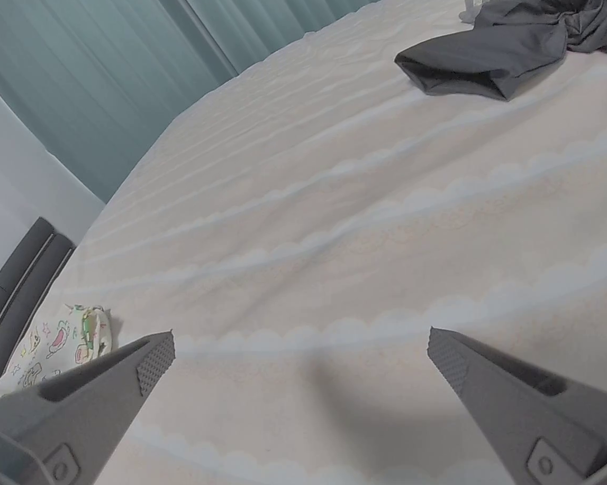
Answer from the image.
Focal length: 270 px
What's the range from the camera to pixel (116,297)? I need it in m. 0.327 m.
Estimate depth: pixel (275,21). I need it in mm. 1044 mm.
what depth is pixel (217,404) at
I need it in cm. 16.2 cm.
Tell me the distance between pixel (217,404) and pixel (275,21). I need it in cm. 145.3 cm.
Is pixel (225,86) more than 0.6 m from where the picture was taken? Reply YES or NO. YES.
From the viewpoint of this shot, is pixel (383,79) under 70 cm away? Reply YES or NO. YES.
